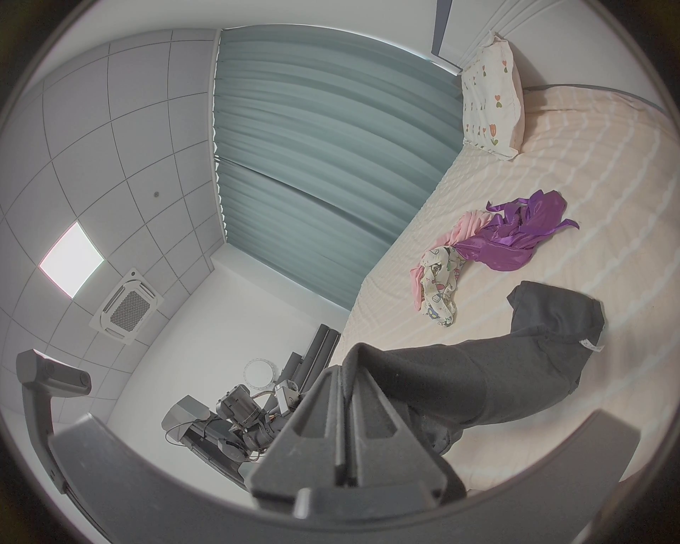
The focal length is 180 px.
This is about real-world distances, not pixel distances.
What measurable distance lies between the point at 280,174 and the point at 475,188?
1.91 m

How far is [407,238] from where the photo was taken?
1.27 m

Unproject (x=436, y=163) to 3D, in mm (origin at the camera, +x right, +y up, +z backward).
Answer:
(805, 900, -1278)

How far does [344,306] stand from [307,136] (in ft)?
8.79

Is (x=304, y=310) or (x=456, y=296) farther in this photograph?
(x=304, y=310)

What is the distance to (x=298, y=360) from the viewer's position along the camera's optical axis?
8.634 feet

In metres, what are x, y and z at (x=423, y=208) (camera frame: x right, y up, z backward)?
(0.613, 0.468, -1.224)

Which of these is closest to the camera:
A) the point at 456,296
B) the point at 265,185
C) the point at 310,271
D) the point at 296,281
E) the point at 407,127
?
the point at 456,296

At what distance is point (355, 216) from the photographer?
1.95 metres

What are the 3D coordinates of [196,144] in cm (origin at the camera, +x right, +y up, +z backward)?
(-172.5, 154.3, -157.7)

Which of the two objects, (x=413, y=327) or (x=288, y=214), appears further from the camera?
(x=288, y=214)

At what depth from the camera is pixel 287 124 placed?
1429 mm

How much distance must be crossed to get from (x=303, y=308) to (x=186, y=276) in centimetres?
213.2

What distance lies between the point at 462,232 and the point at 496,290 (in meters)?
0.21

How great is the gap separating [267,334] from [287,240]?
1.65 meters

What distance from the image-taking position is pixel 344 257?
244.4 cm

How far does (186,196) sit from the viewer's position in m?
1.88

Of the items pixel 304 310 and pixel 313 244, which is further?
pixel 304 310

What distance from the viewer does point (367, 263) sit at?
236.9cm

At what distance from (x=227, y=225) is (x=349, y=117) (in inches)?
105.52

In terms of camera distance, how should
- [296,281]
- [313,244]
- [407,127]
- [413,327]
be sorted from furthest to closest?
[296,281], [313,244], [407,127], [413,327]

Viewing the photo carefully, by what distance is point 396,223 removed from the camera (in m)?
1.82

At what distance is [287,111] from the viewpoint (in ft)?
4.38
